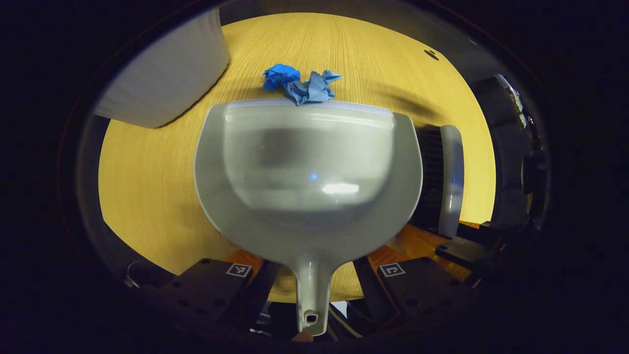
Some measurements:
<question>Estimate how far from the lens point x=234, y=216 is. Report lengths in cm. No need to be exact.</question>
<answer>about 12 centimetres</answer>
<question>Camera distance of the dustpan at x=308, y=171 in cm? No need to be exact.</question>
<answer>about 15 centimetres</answer>
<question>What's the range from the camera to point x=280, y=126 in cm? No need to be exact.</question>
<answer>about 14 centimetres</answer>
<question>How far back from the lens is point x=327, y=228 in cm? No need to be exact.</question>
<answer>about 14 centimetres</answer>
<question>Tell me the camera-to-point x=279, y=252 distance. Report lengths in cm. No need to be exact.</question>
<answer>about 10 centimetres</answer>
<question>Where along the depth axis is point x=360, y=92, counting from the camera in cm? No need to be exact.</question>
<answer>about 16 centimetres</answer>
